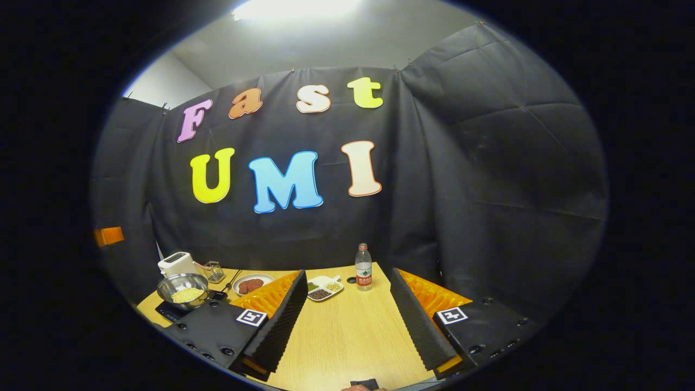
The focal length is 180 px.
Camera distance of point (341, 257)?
a: 85.6 cm
b: 58.1 cm
c: 39.4 cm
a
Which is further off, point (458, 291) or point (390, 132)?
a: point (390, 132)
b: point (458, 291)
a
In terms of distance to the camera, which is greater: point (374, 78) or point (456, 107)?
a: point (374, 78)
b: point (456, 107)
a
So how far away from us is point (316, 126) in this picture?
a: 79.9 cm
b: 42.6 cm
a
How far off is point (245, 245) from whoever took this picture?
a: 126.8 cm
b: 77.8 cm
b
